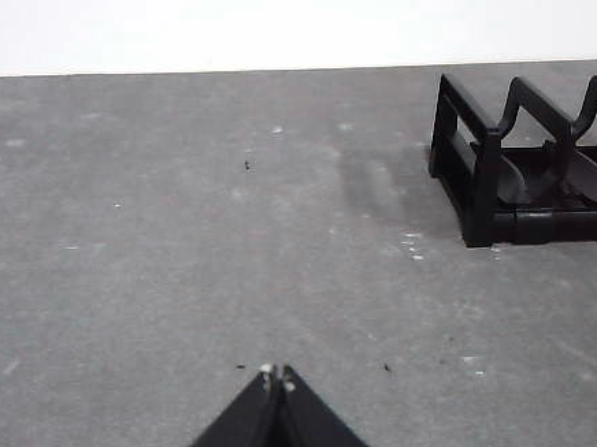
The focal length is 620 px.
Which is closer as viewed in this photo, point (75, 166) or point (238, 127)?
point (75, 166)

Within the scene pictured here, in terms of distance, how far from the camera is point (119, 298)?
351 millimetres

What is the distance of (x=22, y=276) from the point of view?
0.371 metres

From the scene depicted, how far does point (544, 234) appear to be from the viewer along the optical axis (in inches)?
15.85

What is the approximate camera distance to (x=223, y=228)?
42.3 cm

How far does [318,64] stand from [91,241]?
45.3 centimetres

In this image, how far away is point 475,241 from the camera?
0.398m

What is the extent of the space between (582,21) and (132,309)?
27.15 inches

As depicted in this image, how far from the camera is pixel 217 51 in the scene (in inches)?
29.69

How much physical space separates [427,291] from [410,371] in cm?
7.0

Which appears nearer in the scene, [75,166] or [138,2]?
[75,166]

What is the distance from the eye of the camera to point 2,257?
0.390 metres

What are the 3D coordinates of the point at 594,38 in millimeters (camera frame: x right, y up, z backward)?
(365, 227, -800)

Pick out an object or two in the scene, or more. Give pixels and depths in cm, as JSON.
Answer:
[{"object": "plate rack", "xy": [555, 172], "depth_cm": 44.9}]

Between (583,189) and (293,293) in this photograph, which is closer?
(293,293)

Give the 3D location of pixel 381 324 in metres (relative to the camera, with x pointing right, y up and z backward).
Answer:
(0.044, -0.054, -0.332)

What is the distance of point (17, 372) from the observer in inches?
11.71

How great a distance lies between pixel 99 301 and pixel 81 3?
19.17 inches
